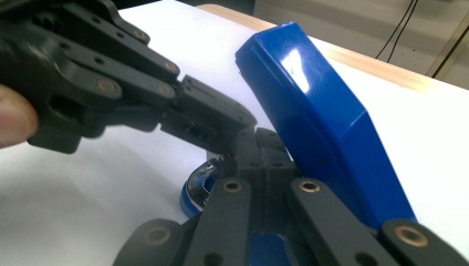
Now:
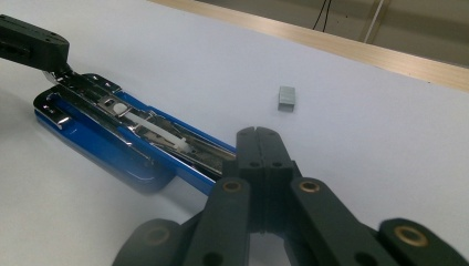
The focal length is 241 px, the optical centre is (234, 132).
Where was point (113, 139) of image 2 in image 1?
out of view
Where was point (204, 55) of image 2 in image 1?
hidden
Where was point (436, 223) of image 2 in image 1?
out of view
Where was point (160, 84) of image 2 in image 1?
hidden
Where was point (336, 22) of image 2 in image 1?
[401, 55]
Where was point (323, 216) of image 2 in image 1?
on the gripper
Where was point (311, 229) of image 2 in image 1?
on the gripper
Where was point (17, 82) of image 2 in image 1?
[140, 134]
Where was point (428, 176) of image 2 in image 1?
out of view
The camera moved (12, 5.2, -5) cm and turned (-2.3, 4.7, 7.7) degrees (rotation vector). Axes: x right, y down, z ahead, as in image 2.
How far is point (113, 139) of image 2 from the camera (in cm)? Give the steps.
Match in image 1: out of view, so can't triangulate
Depth ≈ 15.3 cm
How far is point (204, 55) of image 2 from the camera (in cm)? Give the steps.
Match in image 1: hidden, so can't triangulate
Depth ≈ 26.1 cm
